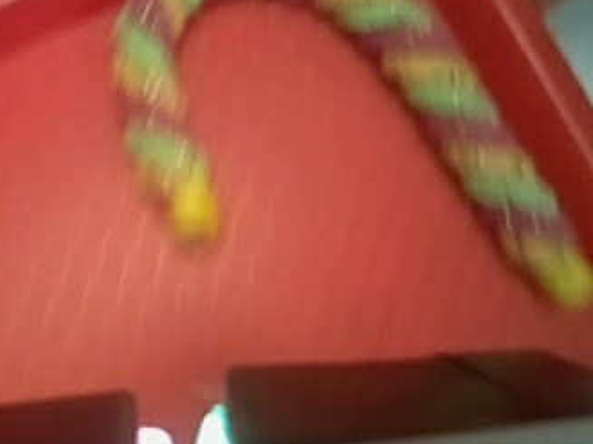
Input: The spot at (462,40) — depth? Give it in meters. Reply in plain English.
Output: The z-distance from the camera to the spot at (462,40) is 0.183 meters.
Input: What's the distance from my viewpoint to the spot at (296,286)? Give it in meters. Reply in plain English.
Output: The photo places the spot at (296,286) at a depth of 0.169 meters.
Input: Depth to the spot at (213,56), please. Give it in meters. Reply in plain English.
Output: The estimated depth of the spot at (213,56) from the camera is 0.172 meters.
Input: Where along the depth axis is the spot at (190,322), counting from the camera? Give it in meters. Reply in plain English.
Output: The depth of the spot at (190,322) is 0.162 meters.
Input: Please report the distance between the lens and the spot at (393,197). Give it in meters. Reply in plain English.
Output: Relative to the camera, the spot at (393,197) sits at a depth of 0.178 meters.
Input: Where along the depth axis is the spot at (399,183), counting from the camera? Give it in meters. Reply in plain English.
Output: The distance between the lens and the spot at (399,183) is 0.179 meters.
